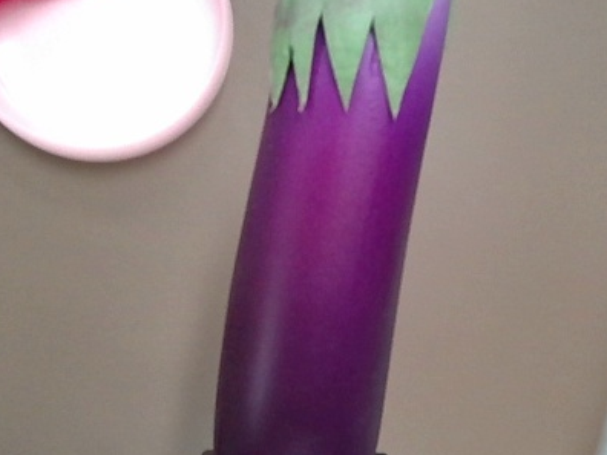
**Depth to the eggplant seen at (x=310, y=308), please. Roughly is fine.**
About 0.12 m from the camera.

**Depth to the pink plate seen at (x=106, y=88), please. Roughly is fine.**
About 0.48 m from the camera.

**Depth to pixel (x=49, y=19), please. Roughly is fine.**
About 0.47 m from the camera.

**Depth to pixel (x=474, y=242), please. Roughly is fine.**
About 0.50 m from the camera.

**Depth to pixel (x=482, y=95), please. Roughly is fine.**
About 0.51 m from the camera.

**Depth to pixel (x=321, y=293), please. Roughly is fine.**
About 0.12 m from the camera.

